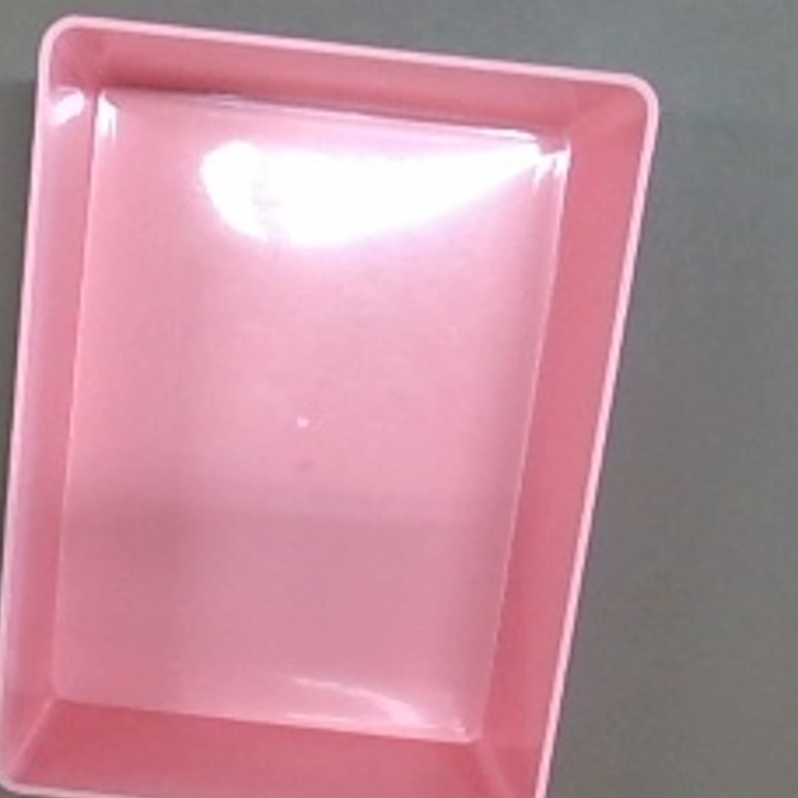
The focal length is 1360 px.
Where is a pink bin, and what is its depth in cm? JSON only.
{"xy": [302, 768], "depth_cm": 63.7}
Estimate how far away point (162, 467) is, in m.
0.656
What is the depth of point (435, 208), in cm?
62.3
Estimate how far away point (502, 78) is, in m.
0.535
